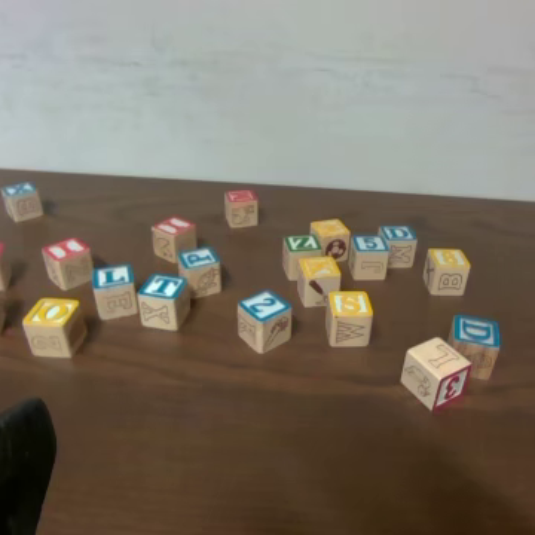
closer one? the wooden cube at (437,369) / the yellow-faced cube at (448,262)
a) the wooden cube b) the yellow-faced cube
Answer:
a) the wooden cube
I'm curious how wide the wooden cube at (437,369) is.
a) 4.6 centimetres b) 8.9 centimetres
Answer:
a) 4.6 centimetres
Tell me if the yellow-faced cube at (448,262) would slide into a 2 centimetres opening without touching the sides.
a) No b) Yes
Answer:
a) No
